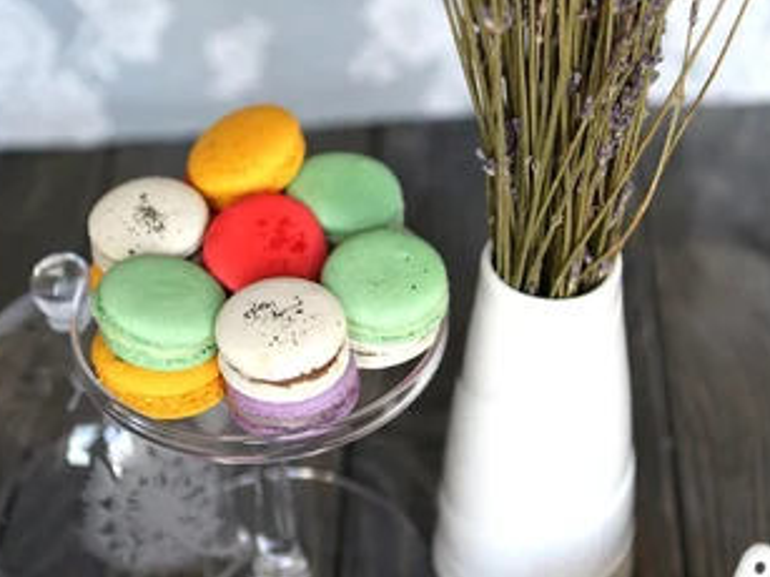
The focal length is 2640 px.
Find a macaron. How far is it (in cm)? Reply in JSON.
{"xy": [282, 344], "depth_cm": 88.2}
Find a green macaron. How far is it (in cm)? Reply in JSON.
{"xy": [390, 294], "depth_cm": 90.8}
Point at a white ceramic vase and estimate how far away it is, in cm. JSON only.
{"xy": [540, 457], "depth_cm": 95.4}
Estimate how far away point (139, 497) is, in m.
1.026
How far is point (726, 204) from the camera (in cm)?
121.6
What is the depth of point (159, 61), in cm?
125.3
